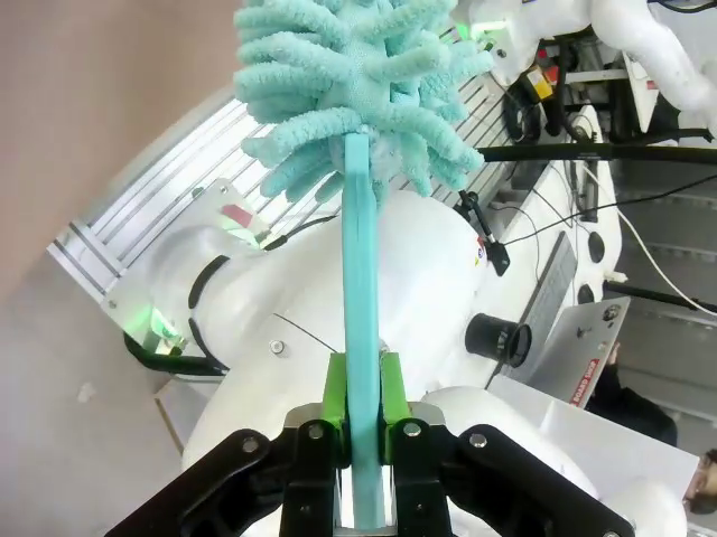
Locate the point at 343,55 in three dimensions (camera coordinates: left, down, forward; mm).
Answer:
(2, -70, 116)

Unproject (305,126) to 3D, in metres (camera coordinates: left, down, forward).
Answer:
(0.013, -0.045, 0.115)

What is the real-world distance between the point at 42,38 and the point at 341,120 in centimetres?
35.5

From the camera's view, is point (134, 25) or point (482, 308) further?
point (482, 308)

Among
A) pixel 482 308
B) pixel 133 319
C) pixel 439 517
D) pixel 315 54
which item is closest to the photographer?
pixel 439 517

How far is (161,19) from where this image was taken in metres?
0.33

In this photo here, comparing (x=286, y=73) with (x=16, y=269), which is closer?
(x=286, y=73)

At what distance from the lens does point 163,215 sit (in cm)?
48.3

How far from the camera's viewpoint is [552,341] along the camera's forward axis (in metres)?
0.78

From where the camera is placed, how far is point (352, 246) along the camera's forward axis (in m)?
0.12

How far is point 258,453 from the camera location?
0.09m

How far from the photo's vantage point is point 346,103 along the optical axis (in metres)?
0.12

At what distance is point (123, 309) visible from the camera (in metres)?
0.46

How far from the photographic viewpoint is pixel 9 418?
2.261 feet

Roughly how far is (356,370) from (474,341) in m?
0.56

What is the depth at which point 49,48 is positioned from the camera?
10.14 inches

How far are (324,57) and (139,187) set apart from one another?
43.2 cm

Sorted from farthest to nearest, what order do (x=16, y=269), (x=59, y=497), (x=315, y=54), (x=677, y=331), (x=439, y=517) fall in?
(x=677, y=331), (x=59, y=497), (x=16, y=269), (x=315, y=54), (x=439, y=517)

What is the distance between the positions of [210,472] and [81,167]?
34.2cm

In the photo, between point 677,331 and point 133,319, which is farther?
point 677,331

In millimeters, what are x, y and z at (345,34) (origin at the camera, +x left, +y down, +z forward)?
(1, -78, 115)

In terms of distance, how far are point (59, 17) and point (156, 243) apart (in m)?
0.30

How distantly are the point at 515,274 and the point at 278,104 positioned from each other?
0.68m
